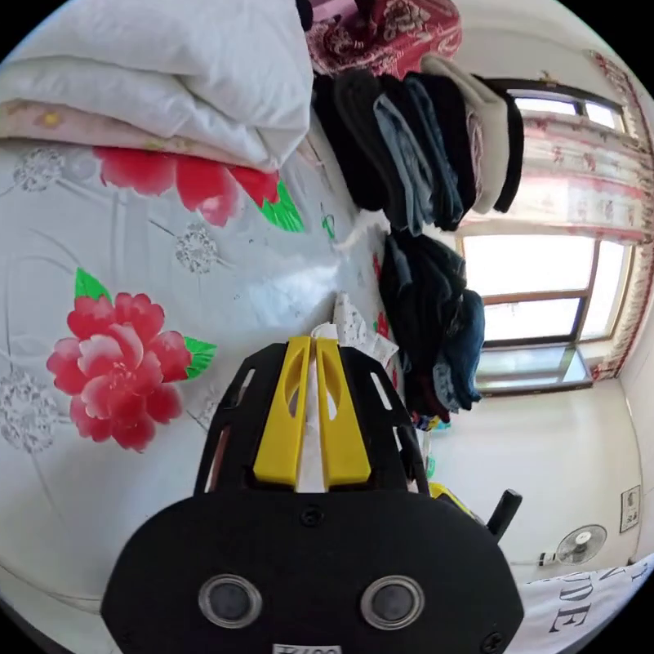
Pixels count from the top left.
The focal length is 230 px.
Could you estimate how far the point at column 167, row 439 is from the camera? [cm] Leave out the unit.
11.4
what depth is the point at column 504, row 433 at
[cm] Leave out the unit.
179.8
Estimate how far the point at column 515, row 278 lies from the point at column 504, row 433 in the physical scene. [cm] Leave out the unit.
153.9
delta depth the point at column 488, row 350 vs the point at column 515, row 278? [cm] Leave out the unit.
54.0
Estimate the distance from the camera to the point at column 496, row 173. [cm] Leave out the unit.
40.8
Where along the depth axis is the point at column 361, row 247, counting from the camera? [cm] Leave out the unit.
50.5
If I drew a straight line from the point at column 361, row 247 to the point at column 488, row 350, how long would it be? [cm] Leave out the unit.
254.2
Based on this photo, what's the distance between the point at column 199, row 315 and the point at column 167, row 439? [cm] Leave out the unit.
8.8
